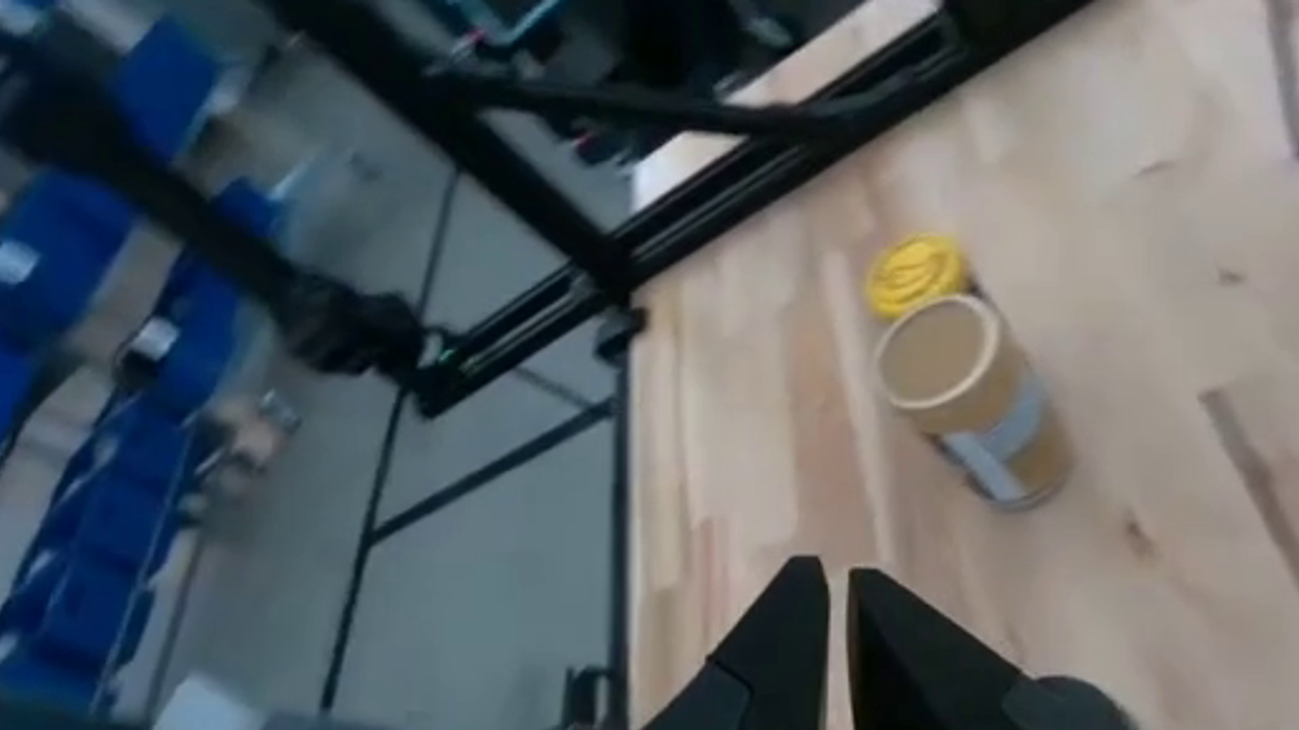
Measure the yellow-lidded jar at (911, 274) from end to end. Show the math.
Real size: about 4.8 cm
Edges: (867, 289), (965, 257)
Size in pixels = sqrt((965 - 867)^2 + (289 - 257)^2) = 103 px
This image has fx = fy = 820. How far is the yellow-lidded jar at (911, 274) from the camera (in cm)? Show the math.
Depth = focal length * real size / size in pixels = 820 * 4.8 / 103 = 38.2 cm
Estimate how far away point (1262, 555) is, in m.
0.34
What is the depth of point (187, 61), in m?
3.89
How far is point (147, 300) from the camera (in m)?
3.45
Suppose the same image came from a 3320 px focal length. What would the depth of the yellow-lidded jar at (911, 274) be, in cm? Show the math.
Depth = focal length * real size / size in pixels = 3320 * 4.8 / 103 = 154.7 cm
